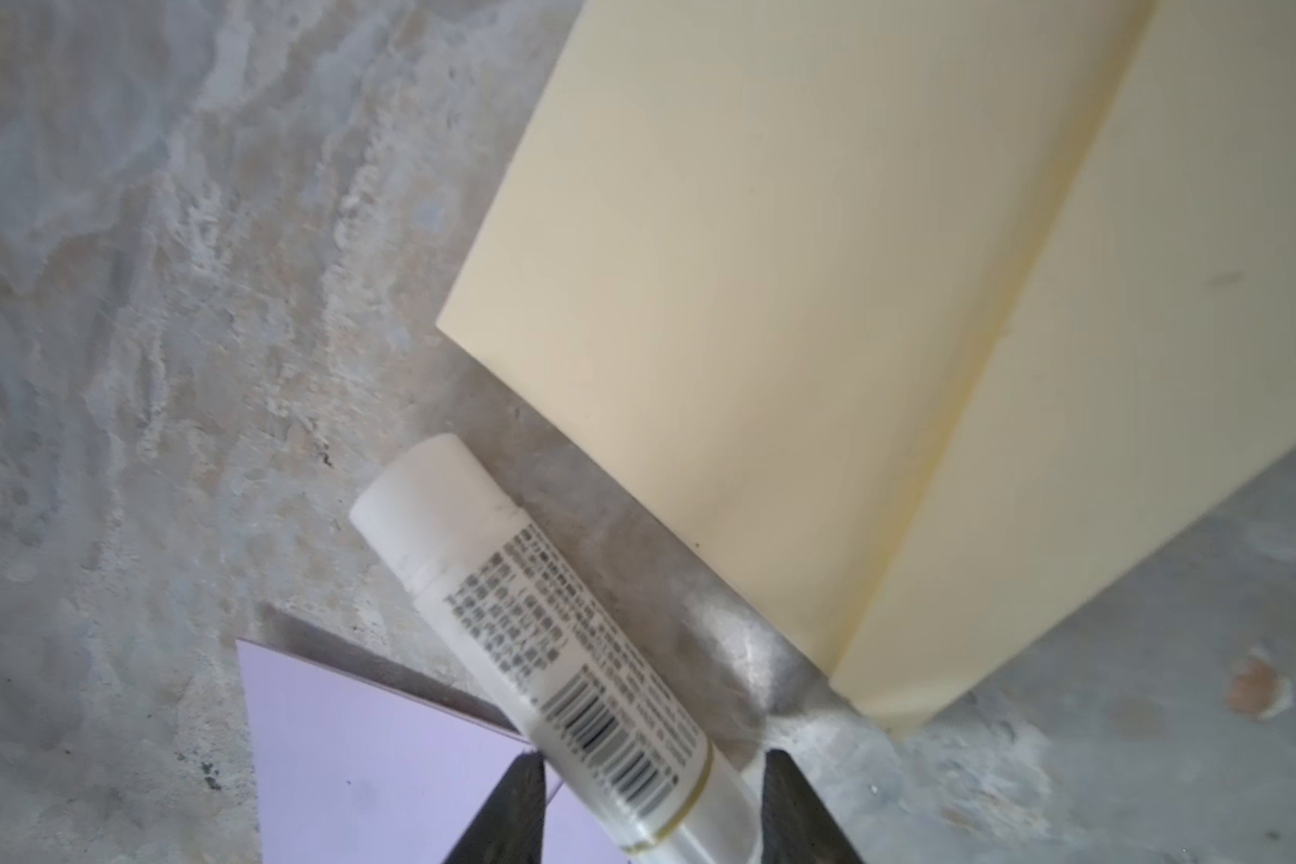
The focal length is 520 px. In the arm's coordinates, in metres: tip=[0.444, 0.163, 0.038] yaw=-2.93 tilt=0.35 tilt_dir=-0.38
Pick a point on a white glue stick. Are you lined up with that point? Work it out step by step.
White glue stick: at (552, 669)
Going straight down, the gripper lands at: (635, 784)
Gap right in the image ≈ -0.014 m
Gap up in the image ≈ 0.022 m
Image right, in the arm's axes = (cos(yaw), sin(yaw)) = (cos(-2.93), sin(-2.93)) = (-0.978, -0.210)
Image up, in the arm's axes = (-sin(yaw), cos(yaw)) = (0.210, -0.978)
Move = gap right · image right + gap up · image up = -0.014 · (-0.978, -0.210) + 0.022 · (0.210, -0.978) = (0.018, -0.019) m
New position = tip + move = (0.444, 0.163) + (0.018, -0.019) = (0.462, 0.144) m
Distance to move = √(0.018² + (-0.019)²) = 0.026 m
Lined up (within 0.02 m)? 0.026 ≥ 0.02, so no
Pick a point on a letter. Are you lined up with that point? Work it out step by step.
Letter: at (850, 347)
Going straight down, the gripper lands at: (635, 784)
Gap right in the image ≈ 0.030 m
Gap up in the image ≈ 0.071 m
Image right, in the arm's axes = (cos(yaw), sin(yaw)) = (cos(-2.93), sin(-2.93)) = (-0.978, -0.210)
Image up, in the arm's axes = (-sin(yaw), cos(yaw)) = (0.210, -0.978)
Move = gap right · image right + gap up · image up = 0.030 · (-0.978, -0.210) + 0.071 · (0.210, -0.978) = (-0.014, -0.076) m
New position = tip + move = (0.444, 0.163) + (-0.014, -0.076) = (0.430, 0.087) m
Distance to move = √((-0.014)² + (-0.076)²) = 0.077 m
Lined up (within 0.02 m)? 0.077 ≥ 0.02, so no
